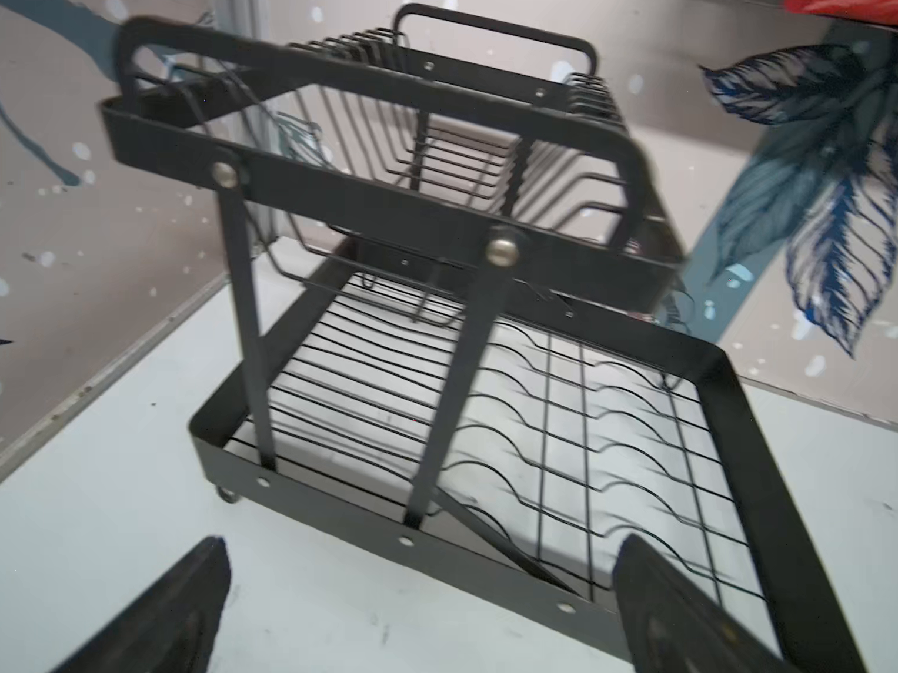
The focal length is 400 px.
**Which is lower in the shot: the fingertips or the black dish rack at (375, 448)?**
In the shot, the fingertips appear lower than the black dish rack at (375, 448).

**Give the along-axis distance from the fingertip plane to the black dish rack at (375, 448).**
About 197 millimetres along the axis.

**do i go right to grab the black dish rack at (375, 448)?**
No.

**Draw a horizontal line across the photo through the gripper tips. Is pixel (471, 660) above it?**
No.

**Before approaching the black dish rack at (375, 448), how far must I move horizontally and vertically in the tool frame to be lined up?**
Shift 36 millimetres to the left and 152 millimetres down.

